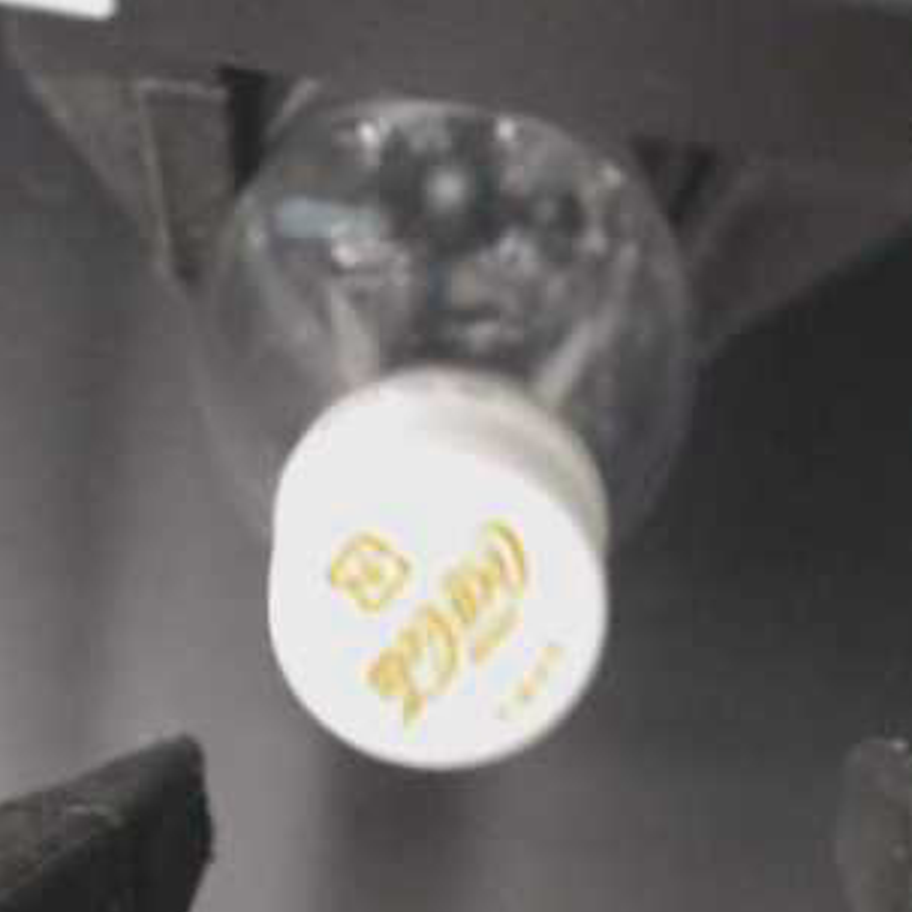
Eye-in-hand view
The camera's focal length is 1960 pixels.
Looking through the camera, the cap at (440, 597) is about 17.4 centimeters away.
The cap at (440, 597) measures 2.9 centimeters across.
